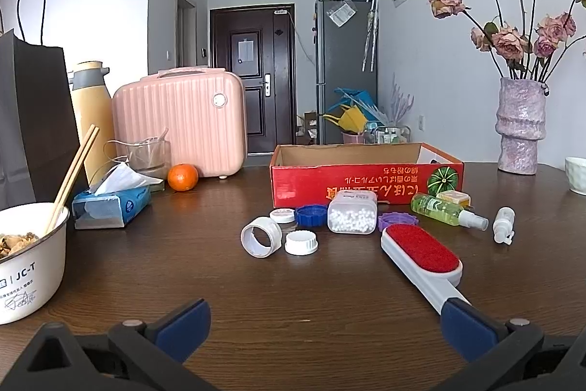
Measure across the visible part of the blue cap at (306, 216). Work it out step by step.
Actual span: about 4.3 cm
Endpoints: (295, 216), (326, 216)
Span in the image = 326 - 295 = 31 px
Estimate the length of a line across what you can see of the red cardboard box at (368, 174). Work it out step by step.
Actual span: about 32.2 cm
Endpoints: (271, 176), (463, 173)
Span in the image = sqrt((463 - 271)^2 + (176 - 173)^2) = 192 px
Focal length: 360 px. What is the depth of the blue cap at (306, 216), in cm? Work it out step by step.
Depth = focal length * actual span / span in the image = 360 * 4.3 / 31 = 49.9 cm
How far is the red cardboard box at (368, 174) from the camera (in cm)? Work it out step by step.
Depth = focal length * actual span / span in the image = 360 * 32.2 / 192 = 60.4 cm
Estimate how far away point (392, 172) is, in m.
0.579
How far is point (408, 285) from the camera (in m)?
0.364
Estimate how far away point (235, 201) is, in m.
0.635
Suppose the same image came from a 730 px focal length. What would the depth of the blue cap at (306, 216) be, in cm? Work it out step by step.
Depth = focal length * actual span / span in the image = 730 * 4.3 / 31 = 101.3 cm
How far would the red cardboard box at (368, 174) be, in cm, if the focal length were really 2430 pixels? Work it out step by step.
Depth = focal length * actual span / span in the image = 2430 * 32.2 / 192 = 407.5 cm
